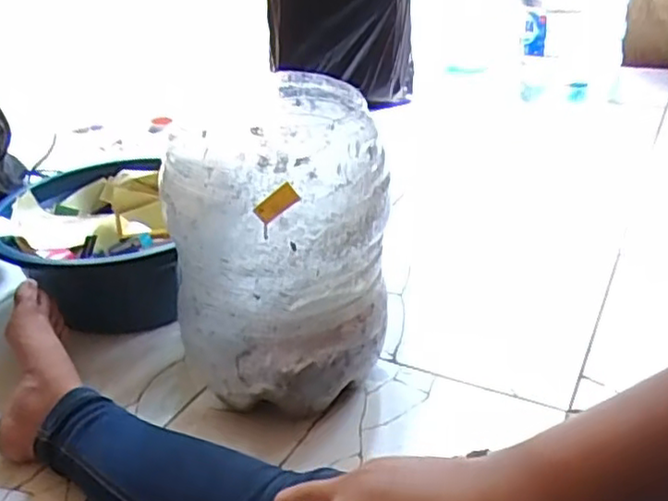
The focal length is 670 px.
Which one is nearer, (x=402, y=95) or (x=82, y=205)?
(x=82, y=205)

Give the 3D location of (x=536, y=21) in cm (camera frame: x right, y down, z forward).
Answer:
(54.5, -61.7, 180.3)

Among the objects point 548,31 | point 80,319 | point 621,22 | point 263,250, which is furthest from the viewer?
point 621,22

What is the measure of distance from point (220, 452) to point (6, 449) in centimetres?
26.1

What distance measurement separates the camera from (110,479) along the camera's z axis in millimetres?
592

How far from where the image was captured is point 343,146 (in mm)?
627

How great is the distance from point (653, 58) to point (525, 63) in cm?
70.3

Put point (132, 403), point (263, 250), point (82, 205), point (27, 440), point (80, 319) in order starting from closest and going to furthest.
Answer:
point (263, 250) < point (27, 440) < point (132, 403) < point (80, 319) < point (82, 205)

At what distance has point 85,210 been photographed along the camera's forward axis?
1071 mm

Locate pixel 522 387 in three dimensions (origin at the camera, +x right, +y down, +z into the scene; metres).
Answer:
(0.707, 0.515, 2.508)

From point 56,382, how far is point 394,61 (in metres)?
1.33

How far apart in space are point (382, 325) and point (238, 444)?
0.697ft

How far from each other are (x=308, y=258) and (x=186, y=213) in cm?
12.5

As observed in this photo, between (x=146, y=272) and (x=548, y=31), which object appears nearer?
(x=146, y=272)

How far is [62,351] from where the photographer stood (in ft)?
2.46

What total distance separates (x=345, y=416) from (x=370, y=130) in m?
0.32

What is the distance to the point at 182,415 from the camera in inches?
30.35

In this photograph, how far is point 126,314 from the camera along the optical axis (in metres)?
0.90

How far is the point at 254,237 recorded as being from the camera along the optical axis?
61.6 centimetres

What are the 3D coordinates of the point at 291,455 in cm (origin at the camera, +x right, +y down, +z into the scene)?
(-4.6, 22.3, 72.6)

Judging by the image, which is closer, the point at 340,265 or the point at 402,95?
the point at 340,265

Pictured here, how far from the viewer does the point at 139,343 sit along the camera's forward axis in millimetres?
897

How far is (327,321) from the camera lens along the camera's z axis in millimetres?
691
